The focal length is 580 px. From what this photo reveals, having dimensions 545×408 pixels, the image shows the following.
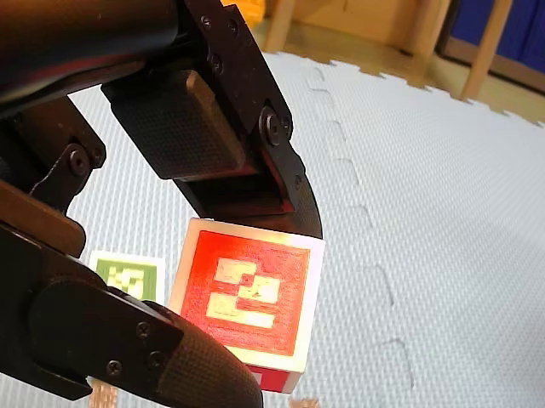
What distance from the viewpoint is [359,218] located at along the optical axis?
1.205ft

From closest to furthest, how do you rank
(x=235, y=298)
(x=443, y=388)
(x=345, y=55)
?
(x=235, y=298) < (x=443, y=388) < (x=345, y=55)

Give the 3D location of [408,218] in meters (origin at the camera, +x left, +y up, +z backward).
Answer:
(-0.115, 0.008, -0.379)

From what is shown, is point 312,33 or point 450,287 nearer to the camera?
point 450,287

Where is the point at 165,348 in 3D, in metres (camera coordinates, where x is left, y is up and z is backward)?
(0.012, -0.019, -0.090)

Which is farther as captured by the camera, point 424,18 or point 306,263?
point 424,18

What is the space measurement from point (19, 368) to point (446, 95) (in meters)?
0.573

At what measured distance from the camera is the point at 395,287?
12.73 inches

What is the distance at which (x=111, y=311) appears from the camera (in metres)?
0.086

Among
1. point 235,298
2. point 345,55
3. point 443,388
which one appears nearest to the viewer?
point 235,298

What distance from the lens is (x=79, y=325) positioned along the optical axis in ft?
0.273

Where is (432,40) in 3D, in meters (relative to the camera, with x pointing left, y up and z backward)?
(-0.922, 0.912, -2.462)

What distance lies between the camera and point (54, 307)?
8.1cm

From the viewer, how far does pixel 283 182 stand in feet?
0.429

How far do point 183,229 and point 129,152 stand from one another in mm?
80

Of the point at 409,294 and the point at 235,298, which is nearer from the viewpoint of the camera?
the point at 235,298

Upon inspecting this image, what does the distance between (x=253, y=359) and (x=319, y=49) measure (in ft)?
7.332

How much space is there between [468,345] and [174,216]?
0.186 meters

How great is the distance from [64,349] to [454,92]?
2402 millimetres

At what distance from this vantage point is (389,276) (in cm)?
32.9

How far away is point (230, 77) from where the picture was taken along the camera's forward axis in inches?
4.38

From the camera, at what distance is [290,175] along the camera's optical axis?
0.134 meters
